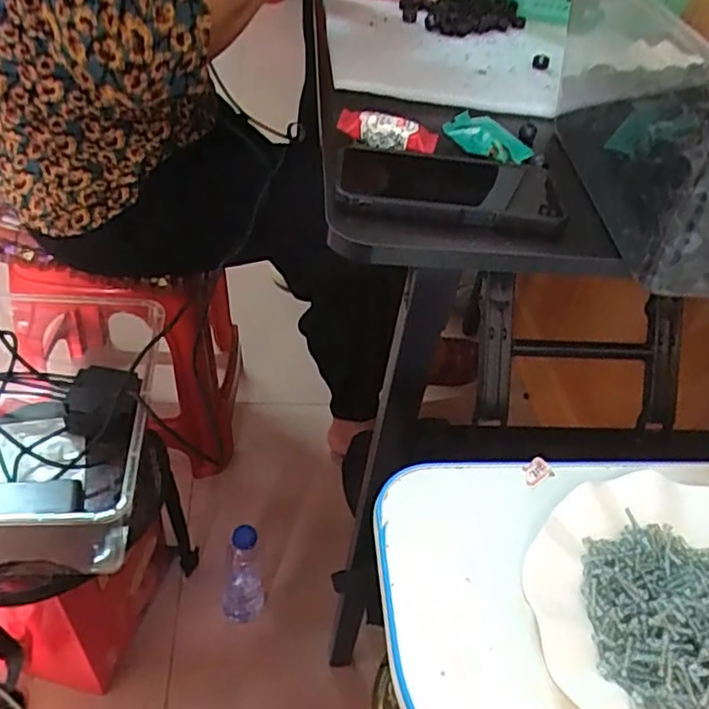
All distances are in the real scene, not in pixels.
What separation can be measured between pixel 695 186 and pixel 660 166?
1.29 inches

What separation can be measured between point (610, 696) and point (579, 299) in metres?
1.11

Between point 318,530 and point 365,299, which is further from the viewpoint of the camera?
point 318,530

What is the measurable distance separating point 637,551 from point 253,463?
0.92m

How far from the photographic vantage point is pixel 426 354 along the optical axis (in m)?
1.26

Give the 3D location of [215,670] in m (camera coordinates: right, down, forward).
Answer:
(-0.206, 0.467, 0.936)

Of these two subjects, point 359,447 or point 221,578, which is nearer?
point 359,447

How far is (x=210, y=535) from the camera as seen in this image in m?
1.10

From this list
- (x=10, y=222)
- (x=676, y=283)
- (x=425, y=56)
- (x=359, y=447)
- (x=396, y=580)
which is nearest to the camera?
(x=396, y=580)

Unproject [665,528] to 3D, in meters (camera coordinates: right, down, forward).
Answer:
(0.185, 0.103, 0.377)

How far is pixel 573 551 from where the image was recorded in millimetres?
362

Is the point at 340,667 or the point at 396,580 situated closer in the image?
the point at 396,580

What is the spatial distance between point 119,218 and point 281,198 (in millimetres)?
198

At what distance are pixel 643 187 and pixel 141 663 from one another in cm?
90.7

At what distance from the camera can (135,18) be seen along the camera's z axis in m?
0.47

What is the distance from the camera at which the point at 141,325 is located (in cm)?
126.9

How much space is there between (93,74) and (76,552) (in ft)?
1.56

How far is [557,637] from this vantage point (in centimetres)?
32.5

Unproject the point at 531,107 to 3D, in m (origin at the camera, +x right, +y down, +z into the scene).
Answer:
(0.166, -0.231, 0.594)

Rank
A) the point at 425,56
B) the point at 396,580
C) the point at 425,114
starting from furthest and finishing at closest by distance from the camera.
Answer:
the point at 425,56 → the point at 425,114 → the point at 396,580

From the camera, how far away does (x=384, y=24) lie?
2.274 feet

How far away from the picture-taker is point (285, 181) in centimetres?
72.5

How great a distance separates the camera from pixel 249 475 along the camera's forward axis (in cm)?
119.9
